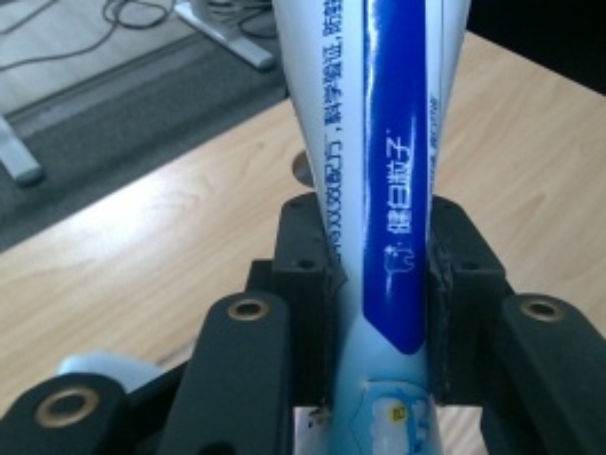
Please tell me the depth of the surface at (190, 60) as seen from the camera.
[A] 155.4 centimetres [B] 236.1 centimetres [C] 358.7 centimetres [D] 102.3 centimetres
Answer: [A] 155.4 centimetres
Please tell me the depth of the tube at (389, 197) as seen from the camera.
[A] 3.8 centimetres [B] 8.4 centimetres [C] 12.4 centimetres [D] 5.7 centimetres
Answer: [B] 8.4 centimetres
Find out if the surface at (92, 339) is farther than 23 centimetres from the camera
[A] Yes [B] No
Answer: [A] Yes
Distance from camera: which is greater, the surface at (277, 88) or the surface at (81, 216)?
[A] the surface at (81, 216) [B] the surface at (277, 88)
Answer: [B] the surface at (277, 88)
